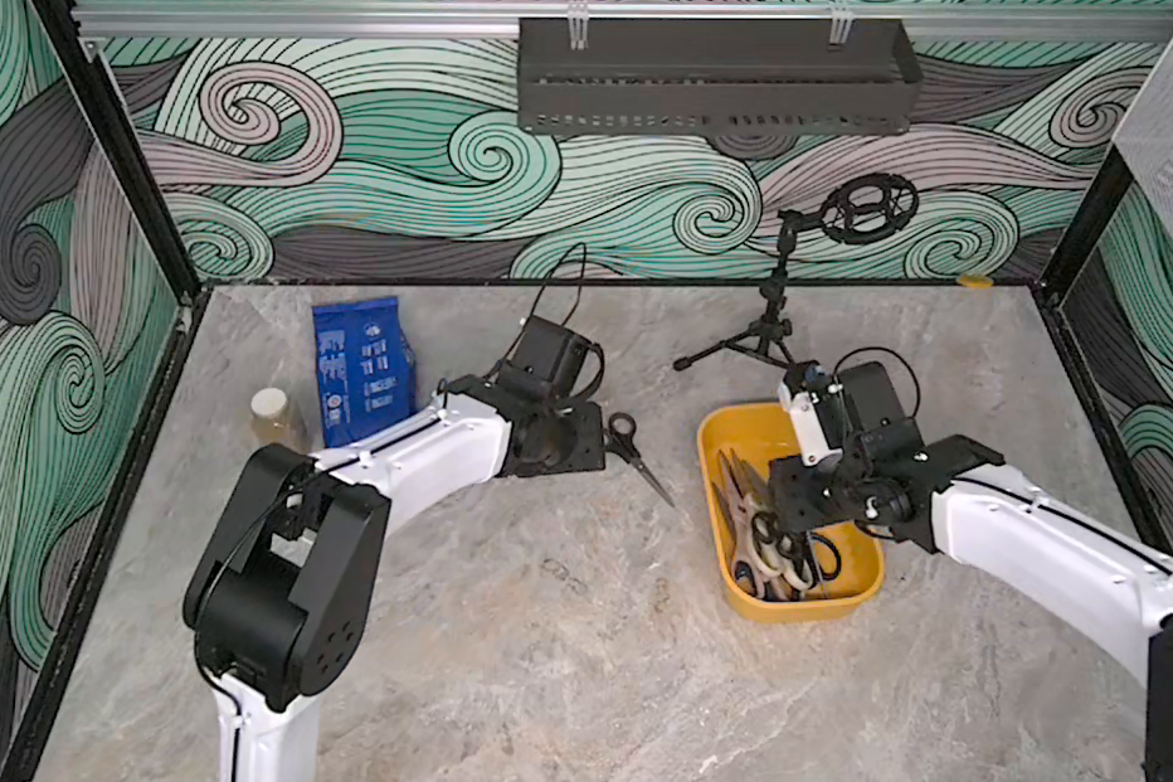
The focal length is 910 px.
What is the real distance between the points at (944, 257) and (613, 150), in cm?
49.8
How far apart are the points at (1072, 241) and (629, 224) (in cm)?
58.7
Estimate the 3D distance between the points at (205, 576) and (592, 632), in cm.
47.0
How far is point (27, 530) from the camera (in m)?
0.929
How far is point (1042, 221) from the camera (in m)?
1.206
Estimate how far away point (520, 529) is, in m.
1.001
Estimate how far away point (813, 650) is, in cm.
91.1
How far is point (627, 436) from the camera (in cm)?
107.8
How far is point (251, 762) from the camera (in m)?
0.576
